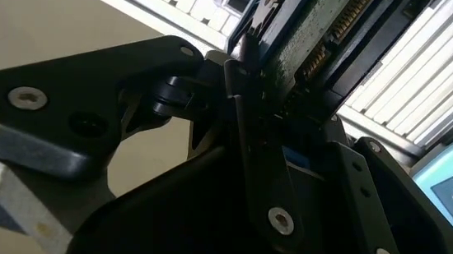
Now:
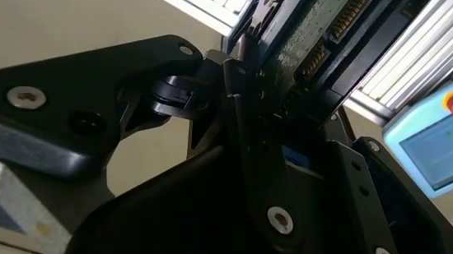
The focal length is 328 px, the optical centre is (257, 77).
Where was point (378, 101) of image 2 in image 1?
[405, 137]
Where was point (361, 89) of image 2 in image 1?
[385, 124]
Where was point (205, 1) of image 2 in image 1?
[197, 25]
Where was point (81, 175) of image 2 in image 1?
on the gripper
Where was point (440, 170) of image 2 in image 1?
out of view
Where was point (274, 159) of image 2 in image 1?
on the gripper
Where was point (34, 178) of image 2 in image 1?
on the gripper
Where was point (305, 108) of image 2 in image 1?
moved
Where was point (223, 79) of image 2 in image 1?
on the gripper
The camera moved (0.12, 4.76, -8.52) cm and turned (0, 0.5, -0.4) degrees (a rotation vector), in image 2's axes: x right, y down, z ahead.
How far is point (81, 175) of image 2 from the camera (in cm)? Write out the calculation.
Same point in image 1: it moves with the camera, so can't triangulate
Depth ≈ 6.5 cm
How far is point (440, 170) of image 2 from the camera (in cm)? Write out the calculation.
Same point in image 1: out of view, so can't triangulate
Depth ≈ 58.1 cm
